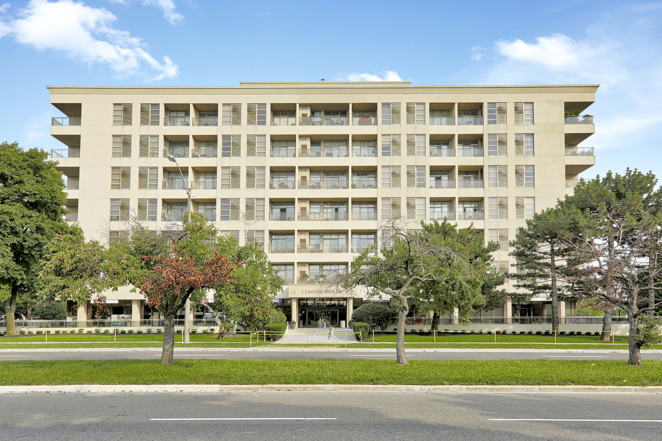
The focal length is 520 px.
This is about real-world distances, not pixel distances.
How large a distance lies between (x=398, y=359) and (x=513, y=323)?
116 ft

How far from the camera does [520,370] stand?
16.1m

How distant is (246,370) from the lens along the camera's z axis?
16.2 m

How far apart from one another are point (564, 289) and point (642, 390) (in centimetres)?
3284

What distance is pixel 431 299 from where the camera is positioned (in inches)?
1523

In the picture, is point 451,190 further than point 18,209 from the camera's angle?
Yes

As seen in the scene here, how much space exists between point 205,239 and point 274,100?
1496 inches

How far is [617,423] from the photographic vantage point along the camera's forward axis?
9914 mm

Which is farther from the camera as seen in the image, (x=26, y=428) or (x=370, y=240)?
(x=370, y=240)

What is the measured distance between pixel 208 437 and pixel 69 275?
951cm

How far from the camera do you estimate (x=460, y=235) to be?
41688mm

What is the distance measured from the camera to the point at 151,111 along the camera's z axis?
5344cm

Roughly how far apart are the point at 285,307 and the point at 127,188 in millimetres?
20128

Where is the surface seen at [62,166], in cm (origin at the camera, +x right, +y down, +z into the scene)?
(-2743, -548, 5312)

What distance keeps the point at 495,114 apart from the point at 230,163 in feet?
90.5

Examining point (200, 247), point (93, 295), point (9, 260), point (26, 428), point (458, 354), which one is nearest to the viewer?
point (26, 428)

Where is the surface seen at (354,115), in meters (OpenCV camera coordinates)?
(2.51, -11.32, 55.88)

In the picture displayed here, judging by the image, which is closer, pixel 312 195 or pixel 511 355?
pixel 511 355

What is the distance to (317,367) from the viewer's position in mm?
16734

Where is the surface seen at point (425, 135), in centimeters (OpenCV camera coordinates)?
(965, -867, 5328)

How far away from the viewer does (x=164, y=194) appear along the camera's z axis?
52.6 metres

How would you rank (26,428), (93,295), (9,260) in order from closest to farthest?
1. (26,428)
2. (9,260)
3. (93,295)

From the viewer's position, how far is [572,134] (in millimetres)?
53625
